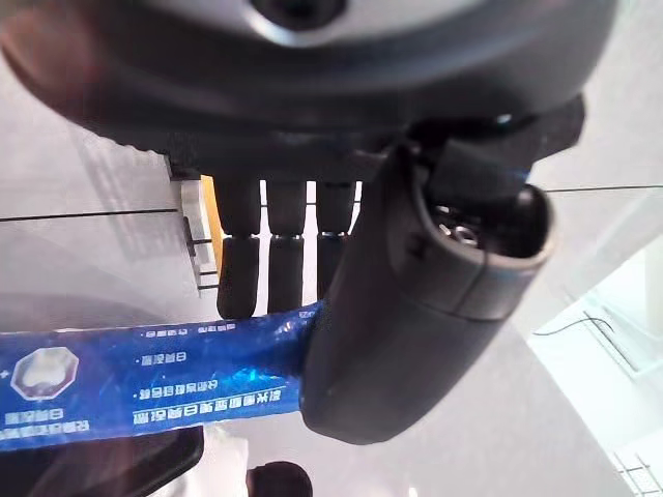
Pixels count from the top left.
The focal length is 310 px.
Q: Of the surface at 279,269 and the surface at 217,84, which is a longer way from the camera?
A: the surface at 279,269
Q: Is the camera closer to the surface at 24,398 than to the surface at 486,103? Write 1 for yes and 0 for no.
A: 0
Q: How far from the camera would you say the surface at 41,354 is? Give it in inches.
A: approximately 3.8 in
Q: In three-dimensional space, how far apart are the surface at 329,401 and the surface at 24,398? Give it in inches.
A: approximately 3.5 in
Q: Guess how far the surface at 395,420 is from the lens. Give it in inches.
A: approximately 3.0 in
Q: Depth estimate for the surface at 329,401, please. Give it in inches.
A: approximately 3.2 in
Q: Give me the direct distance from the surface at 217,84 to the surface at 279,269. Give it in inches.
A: approximately 4.2 in
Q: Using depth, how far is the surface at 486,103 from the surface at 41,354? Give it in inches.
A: approximately 5.3 in
